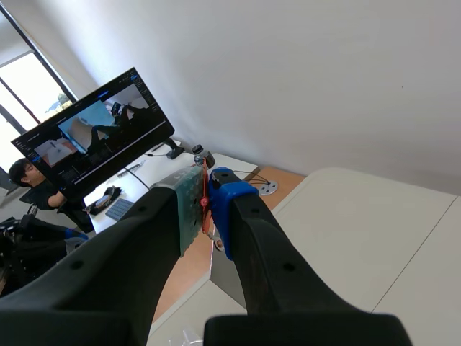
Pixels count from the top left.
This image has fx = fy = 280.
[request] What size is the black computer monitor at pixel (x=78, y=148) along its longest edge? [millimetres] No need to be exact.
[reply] 601 millimetres
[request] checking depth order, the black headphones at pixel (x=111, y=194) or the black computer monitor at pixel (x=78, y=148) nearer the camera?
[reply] the black computer monitor
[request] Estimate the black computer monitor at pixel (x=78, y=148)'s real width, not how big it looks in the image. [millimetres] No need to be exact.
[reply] 360 millimetres
